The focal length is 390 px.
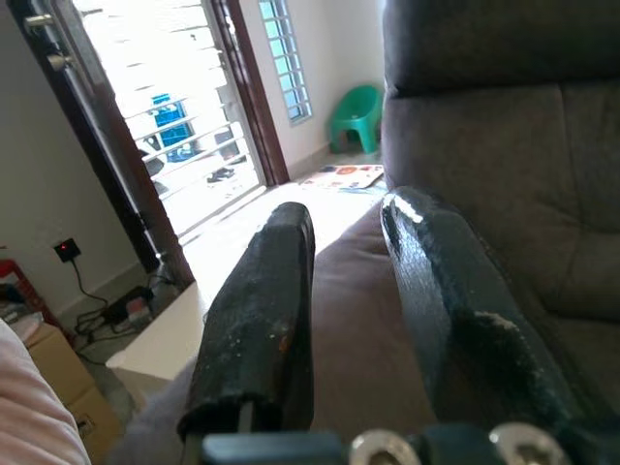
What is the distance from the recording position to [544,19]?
1.605 ft

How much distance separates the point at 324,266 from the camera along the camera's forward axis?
21.92 inches

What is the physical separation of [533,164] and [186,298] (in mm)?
844

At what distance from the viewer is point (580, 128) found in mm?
498

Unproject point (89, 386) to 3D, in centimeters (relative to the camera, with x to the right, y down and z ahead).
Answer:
(-53.8, 40.0, 95.3)

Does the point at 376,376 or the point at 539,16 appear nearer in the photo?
the point at 376,376

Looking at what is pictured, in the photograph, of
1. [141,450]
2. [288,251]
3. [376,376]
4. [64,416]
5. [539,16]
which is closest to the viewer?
[288,251]

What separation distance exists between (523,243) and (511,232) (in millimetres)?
23

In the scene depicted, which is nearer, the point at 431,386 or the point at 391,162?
the point at 431,386

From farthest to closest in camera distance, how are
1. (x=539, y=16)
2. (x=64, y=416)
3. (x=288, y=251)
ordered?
(x=539, y=16)
(x=64, y=416)
(x=288, y=251)

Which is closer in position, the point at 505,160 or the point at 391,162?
the point at 505,160

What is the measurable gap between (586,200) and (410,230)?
1.783 feet

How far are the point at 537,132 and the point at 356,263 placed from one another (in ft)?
0.991

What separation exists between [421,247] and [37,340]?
41.33 inches

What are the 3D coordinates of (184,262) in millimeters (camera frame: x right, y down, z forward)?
(-341, 105, 1075)

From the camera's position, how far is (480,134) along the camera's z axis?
561 mm

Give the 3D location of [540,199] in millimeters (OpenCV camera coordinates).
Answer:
(315, -34, 525)

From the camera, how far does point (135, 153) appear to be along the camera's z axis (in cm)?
96.9

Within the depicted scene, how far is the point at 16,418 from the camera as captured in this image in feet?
0.847

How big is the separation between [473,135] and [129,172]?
81.5cm

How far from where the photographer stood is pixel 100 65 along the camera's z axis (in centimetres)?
90.9

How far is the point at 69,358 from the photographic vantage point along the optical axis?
3.005 feet

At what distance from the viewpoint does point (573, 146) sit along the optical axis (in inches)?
19.72
